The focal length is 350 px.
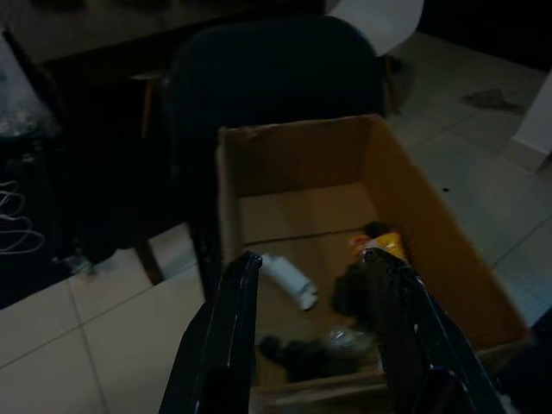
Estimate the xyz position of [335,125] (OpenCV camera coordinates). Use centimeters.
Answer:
(10.2, -15.2, 65.8)

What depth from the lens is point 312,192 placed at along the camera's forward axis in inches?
29.29

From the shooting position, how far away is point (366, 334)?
1.635 ft

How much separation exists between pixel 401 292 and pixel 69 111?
71.6 centimetres

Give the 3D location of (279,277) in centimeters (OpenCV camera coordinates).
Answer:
(-0.3, 11.6, 58.0)

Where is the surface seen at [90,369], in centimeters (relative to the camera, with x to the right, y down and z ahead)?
(-47.8, 40.6, 87.1)

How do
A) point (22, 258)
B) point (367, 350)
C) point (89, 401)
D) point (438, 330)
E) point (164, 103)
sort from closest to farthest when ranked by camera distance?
point (438, 330) < point (367, 350) < point (164, 103) < point (89, 401) < point (22, 258)

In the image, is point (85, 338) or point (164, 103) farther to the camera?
point (85, 338)

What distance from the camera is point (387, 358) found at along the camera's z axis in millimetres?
89

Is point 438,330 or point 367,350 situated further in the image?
point 367,350

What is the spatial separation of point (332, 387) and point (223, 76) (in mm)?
500

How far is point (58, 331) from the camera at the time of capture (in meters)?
0.936

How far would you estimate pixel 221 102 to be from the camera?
0.611m

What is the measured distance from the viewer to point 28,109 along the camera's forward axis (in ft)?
4.327

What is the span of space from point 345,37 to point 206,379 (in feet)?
2.224

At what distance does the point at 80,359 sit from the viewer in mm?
887

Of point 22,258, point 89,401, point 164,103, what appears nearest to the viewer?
point 164,103

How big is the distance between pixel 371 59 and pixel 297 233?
0.353 meters

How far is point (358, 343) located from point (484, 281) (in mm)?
181

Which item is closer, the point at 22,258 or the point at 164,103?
the point at 164,103

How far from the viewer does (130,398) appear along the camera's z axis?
0.828 metres

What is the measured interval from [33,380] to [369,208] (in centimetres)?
90.4

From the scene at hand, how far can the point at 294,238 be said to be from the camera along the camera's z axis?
660 mm
